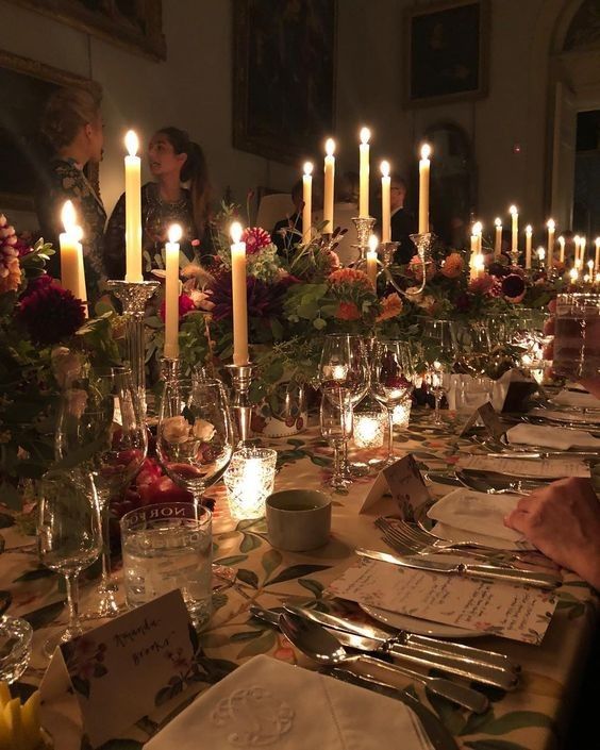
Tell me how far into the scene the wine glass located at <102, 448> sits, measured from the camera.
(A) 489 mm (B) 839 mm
B
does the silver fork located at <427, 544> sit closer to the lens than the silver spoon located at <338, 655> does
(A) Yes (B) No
B
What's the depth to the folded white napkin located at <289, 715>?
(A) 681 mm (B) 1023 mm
A
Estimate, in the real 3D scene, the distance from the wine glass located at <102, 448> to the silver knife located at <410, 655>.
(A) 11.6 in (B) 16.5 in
A
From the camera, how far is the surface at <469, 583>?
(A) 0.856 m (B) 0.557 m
A
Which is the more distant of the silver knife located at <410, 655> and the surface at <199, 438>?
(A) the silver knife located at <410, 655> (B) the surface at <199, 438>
B
